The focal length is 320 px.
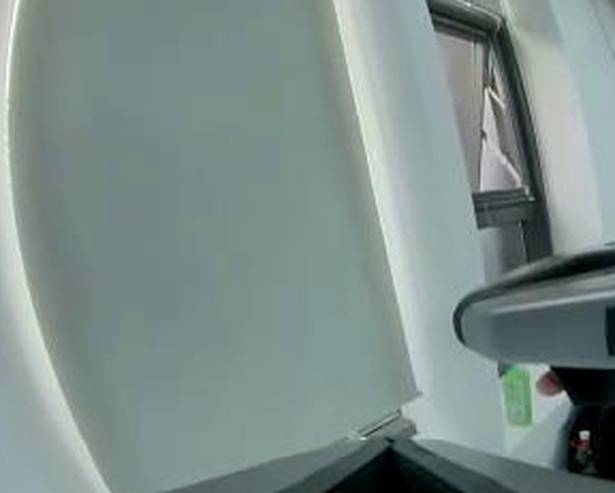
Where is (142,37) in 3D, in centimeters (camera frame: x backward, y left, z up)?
(-59.3, 34.4, 41.8)

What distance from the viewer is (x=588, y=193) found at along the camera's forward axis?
896 millimetres

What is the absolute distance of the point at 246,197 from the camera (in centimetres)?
65.0

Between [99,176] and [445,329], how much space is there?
751 millimetres

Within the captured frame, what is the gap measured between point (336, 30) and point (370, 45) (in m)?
0.120

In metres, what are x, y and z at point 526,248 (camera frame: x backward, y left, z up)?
(-1.162, -0.915, 0.011)

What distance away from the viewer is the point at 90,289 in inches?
21.19

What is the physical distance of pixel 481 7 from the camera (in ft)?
3.201

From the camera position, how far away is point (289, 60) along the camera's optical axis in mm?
698

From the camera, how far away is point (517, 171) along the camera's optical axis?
111.6cm

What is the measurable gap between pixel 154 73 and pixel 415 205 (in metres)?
0.590

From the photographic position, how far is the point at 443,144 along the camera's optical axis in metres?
0.606

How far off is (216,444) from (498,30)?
1663 mm

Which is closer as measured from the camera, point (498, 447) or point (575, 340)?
point (575, 340)

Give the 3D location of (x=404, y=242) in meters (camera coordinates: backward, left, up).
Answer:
(-0.714, -0.220, 0.012)

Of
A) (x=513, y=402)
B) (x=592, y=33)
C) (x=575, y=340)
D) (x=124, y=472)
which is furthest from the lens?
(x=592, y=33)

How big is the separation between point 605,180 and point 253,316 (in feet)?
4.315

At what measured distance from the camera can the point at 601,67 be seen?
98.7cm

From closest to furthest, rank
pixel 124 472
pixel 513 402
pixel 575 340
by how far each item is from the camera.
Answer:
1. pixel 575 340
2. pixel 124 472
3. pixel 513 402

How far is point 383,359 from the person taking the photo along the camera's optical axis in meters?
0.724

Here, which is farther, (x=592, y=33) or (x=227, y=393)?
(x=592, y=33)

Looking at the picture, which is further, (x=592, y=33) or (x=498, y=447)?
(x=592, y=33)

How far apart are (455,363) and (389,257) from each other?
11.70 inches
